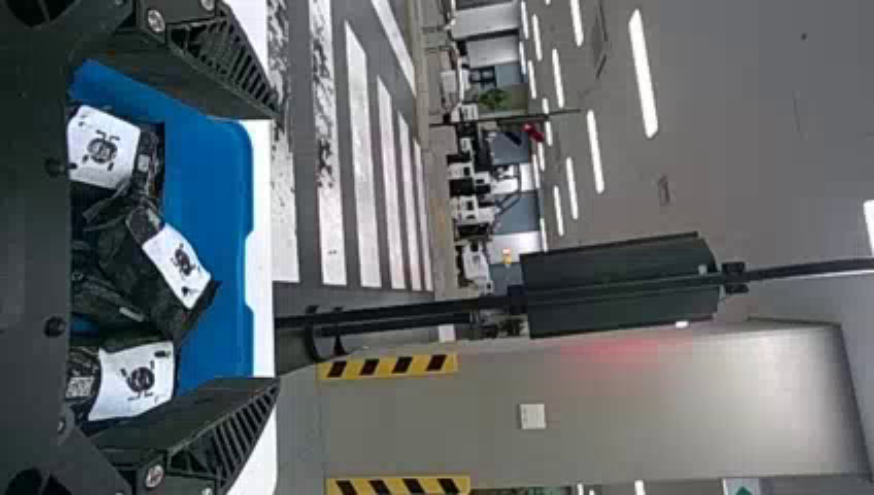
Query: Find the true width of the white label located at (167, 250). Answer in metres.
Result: Probably around 0.033 metres.
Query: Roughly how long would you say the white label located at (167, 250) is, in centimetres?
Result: I'd say 6.0 centimetres.
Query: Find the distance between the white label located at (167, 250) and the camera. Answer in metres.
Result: It's about 0.374 metres away.
